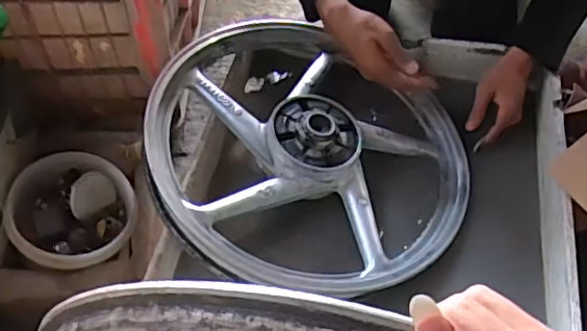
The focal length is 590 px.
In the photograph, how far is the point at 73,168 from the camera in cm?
74.8

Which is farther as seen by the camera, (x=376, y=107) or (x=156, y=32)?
(x=376, y=107)

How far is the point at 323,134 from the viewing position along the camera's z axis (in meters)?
0.779

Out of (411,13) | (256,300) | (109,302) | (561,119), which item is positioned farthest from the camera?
(411,13)

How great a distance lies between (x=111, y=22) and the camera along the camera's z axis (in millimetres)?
781

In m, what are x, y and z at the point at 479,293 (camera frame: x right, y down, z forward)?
(0.092, 0.063, 0.294)

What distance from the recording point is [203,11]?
1.169 metres

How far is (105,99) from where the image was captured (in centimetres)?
89.7

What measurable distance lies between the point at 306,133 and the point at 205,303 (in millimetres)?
485

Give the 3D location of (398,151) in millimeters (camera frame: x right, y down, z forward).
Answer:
(149, -20, 842)

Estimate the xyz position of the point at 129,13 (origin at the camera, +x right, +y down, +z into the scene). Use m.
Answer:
(-0.212, -0.197, 0.765)

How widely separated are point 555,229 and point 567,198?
4.1cm

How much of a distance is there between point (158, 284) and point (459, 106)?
0.655m

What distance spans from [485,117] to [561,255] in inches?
9.54

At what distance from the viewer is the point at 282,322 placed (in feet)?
0.967

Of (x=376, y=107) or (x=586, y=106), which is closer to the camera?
(x=586, y=106)

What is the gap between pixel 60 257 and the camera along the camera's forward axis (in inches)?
27.21

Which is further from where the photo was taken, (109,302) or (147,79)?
(147,79)

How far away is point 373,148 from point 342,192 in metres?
0.088

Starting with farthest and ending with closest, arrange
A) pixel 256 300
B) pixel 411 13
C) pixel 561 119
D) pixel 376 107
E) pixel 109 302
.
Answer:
pixel 411 13 → pixel 376 107 → pixel 561 119 → pixel 109 302 → pixel 256 300

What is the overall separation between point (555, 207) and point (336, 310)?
1.761ft

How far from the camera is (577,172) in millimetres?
717

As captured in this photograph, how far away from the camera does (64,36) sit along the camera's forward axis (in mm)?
795
